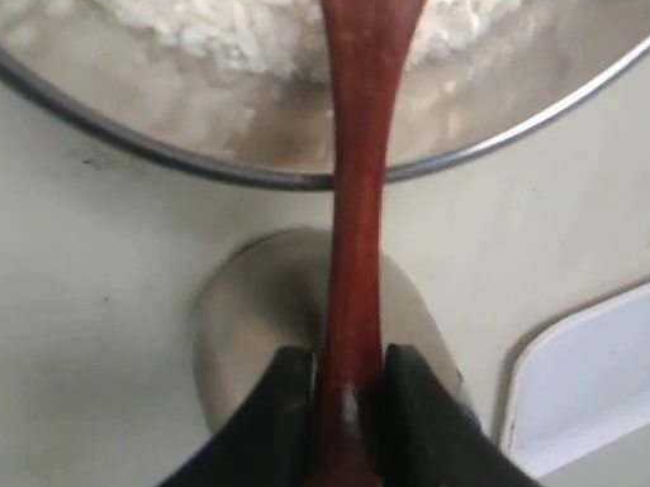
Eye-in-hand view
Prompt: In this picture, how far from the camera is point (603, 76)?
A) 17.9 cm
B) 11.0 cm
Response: B

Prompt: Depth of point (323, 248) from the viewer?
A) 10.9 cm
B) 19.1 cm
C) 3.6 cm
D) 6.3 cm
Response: B

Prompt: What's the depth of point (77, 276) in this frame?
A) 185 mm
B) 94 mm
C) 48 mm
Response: A

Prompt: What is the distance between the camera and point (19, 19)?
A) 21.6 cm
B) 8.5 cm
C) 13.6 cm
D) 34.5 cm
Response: B

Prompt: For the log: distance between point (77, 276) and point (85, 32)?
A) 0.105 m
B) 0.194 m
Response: A

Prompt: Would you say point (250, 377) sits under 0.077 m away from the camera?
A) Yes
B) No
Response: B

